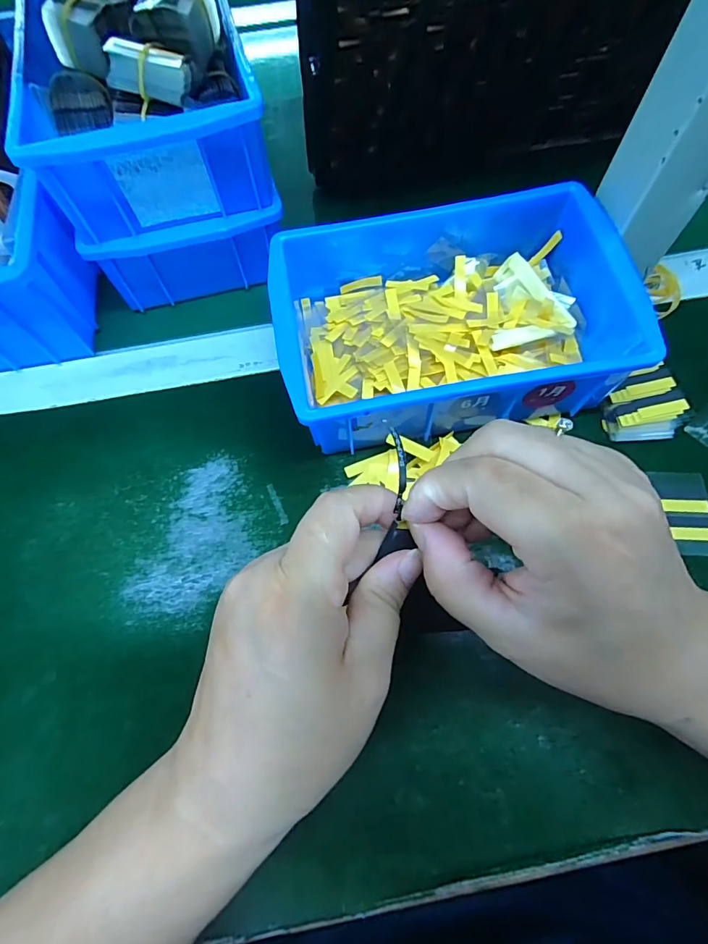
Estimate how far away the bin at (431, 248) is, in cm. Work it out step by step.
Edge pixels: (275, 352), (646, 288)
True size ~ 23.7 cm
Size in the image = sqrt((646 - 275)**2 + (352 - 288)**2) = 376 px
Focal length ~ 450 px
Depth = focal length * true size / size in the image = 450 * 23.7 / 376 = 28.4 cm
